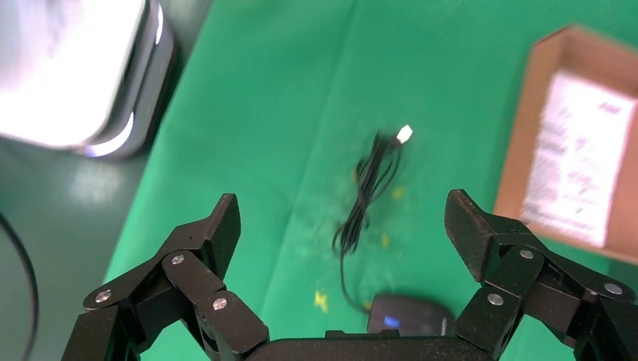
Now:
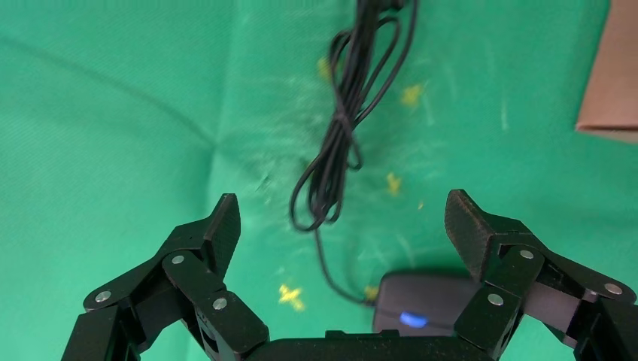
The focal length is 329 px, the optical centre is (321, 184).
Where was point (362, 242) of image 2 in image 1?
[365, 273]
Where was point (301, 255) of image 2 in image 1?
[330, 274]
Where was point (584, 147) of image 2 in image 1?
hidden
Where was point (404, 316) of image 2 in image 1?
[387, 321]
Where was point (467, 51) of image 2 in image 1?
[429, 172]
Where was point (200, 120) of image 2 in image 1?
[288, 194]
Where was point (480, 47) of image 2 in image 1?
[436, 171]
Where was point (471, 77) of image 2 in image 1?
[431, 186]
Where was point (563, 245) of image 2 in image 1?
hidden
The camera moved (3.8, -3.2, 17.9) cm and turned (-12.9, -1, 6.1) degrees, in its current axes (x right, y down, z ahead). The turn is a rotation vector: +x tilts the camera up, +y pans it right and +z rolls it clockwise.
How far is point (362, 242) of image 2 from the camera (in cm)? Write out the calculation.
In image 1: (365, 273)
Lens distortion: small
With the camera's turn undone = (365, 273) rotated by (12.9, 1, -6.1) degrees = (374, 192)
Shift in y = 192 - 242 = -50 px
Pixels from centre = 192 - 184 = 8 px
Depth = (focal length × move down - pixels from centre × move ahead) / shift = (329 × (-3.2) - 8 × 17.9) / (-50) = (-1052.8 - 143.2) / (-50) = -1196 / (-50) = 23.9 cm
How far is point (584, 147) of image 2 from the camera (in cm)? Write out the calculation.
In image 1: hidden, so can't triangulate
Depth by eye ≈ 26.1 cm
